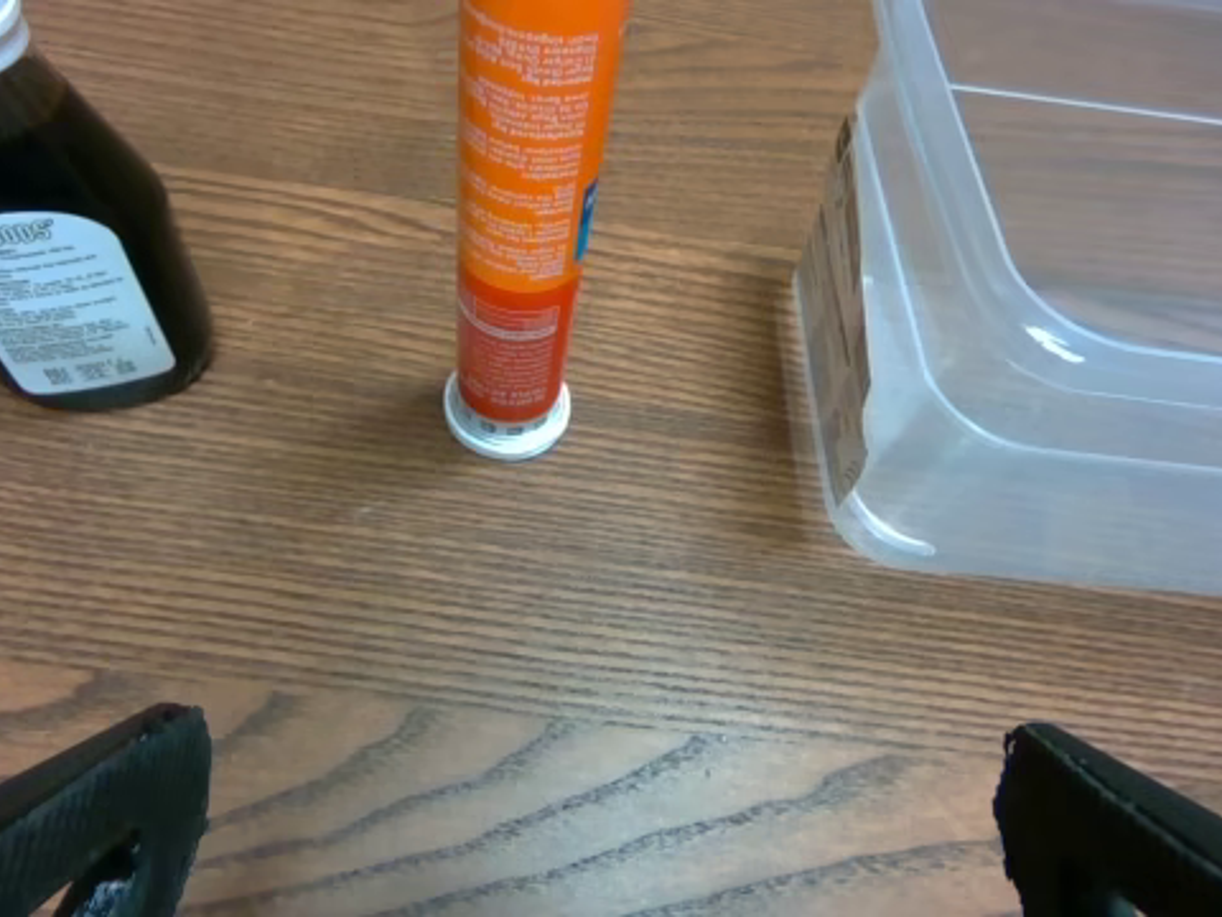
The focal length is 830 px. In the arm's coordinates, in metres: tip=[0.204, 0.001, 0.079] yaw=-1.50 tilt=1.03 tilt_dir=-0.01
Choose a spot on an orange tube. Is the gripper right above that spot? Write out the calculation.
Orange tube: at (523, 230)
Where the gripper would land: (532, 857)
Error right in the picture ≈ -0.013 m
Error up in the picture ≈ 0.096 m
Picture right, in the arm's axes = (cos(yaw), sin(yaw)) = (cos(-1.50), sin(-1.50)) = (0.071, -0.997)
Picture up, in the arm's axes = (-sin(yaw), cos(yaw)) = (0.997, 0.071)
Move = error right * picture right + error up * picture up = -0.013 * (0.071, -0.997) + 0.096 * (0.997, 0.071) = (0.095, 0.020) m
New position = tip + move = (0.204, 0.001) + (0.095, 0.020) = (0.299, 0.021) m
Length of the move = sqrt(0.095^2 + 0.020^2) = 0.097 m
Lined up (within 0.02 m)? 0.097 >= 0.02, so no
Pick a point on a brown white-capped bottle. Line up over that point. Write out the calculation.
Brown white-capped bottle: at (26, 243)
Where the gripper would land: (532, 857)
Error right in the picture ≈ -0.110 m
Error up in the picture ≈ 0.100 m
Picture right, in the arm's axes = (cos(yaw), sin(yaw)) = (cos(-1.50), sin(-1.50)) = (0.071, -0.997)
Picture up, in the arm's axes = (-sin(yaw), cos(yaw)) = (0.997, 0.071)
Move = error right * picture right + error up * picture up = -0.110 * (0.071, -0.997) + 0.100 * (0.997, 0.071) = (0.092, 0.117) m
New position = tip + move = (0.204, 0.001) + (0.092, 0.117) = (0.296, 0.118) m
Length of the move = sqrt(0.092^2 + 0.117^2) = 0.149 m
Already lined up (within 0.02 m)? 0.149 >= 0.02, so no
